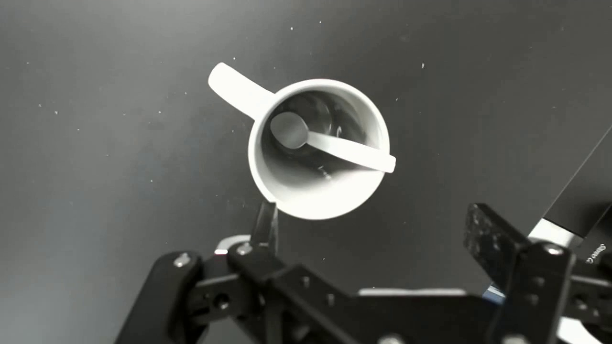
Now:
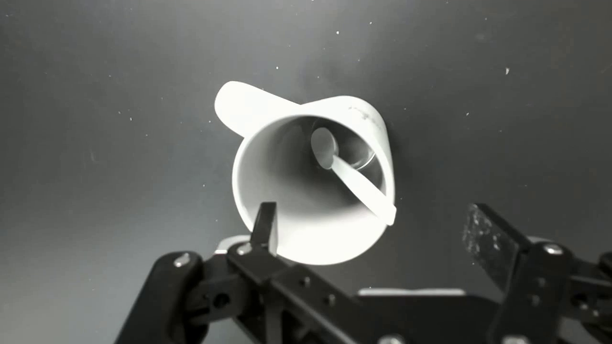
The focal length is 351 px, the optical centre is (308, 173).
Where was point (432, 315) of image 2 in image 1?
on the gripper
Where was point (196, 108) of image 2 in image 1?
[143, 99]
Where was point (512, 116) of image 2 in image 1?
[428, 101]
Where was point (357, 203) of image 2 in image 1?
[331, 175]
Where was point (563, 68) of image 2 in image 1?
[459, 65]
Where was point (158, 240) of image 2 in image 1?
[92, 250]
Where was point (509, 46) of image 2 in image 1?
[424, 46]
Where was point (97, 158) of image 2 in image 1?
[4, 161]
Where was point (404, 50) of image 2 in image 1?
[348, 47]
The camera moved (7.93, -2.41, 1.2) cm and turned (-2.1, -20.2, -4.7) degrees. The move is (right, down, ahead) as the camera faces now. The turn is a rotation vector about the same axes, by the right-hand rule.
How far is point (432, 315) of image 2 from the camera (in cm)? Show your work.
Same point in image 1: it moves with the camera, so can't triangulate
Depth ≈ 8.8 cm
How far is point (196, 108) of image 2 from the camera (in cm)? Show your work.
Same point in image 1: (143, 99)
Lens distortion: small
With the camera's turn undone = (143, 99) rotated by (2.1, 20.2, 4.7) degrees = (283, 85)
Parallax in x = 283 - 196 = 87 px
Pixels from centre = 283 - 308 = -25 px
Depth = (focal length · move right - pixels from centre · move ahead) / parallax = (351 · 7.93 - (-25) · 1.2) / 87 = (2783.43 - (-30)) / 87 = 2813.43 / 87 = 32.3 cm
